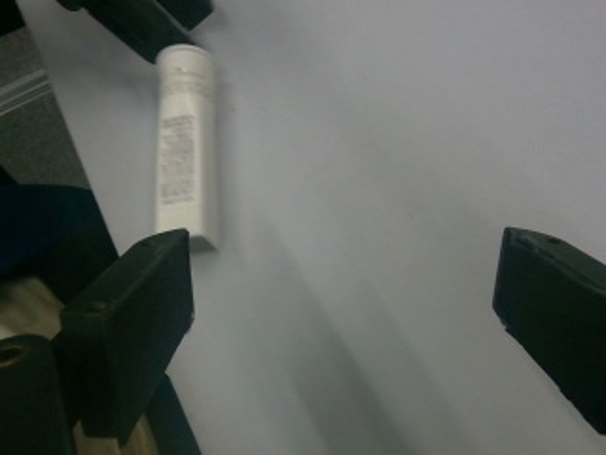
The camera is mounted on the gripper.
Prompt: Say the depth of pixel (533, 86). Use inches. Leave out the unit.
Response: 6.8

Prompt: If I'm looking through this camera, how far away is pixel (570, 264) in inches? Leave out the unit.
Response: 3.0

Prompt: how far is pixel (533, 86) from pixel (375, 344) in real life
Use inches. Leave out the unit.
Response: 5.0

Prompt: At what distance from the camera does pixel (375, 344) appear in inches? Leave out the unit.
Response: 5.5

Prompt: Tell me how far into the scene pixel (281, 340) sits, measured from the camera. Use inches. Leave out the unit.
Response: 5.7

Prompt: Depth to pixel (264, 156), please. Use inches. Leave out the unit.
Response: 7.0

Prompt: What's the camera's distance to pixel (536, 275) in inches? Leave out the unit.
Response: 3.2

Prompt: How far would I have to move to get from pixel (264, 156) to pixel (570, 264) in a straight line in inches? Leave out the unit.
Response: 5.0

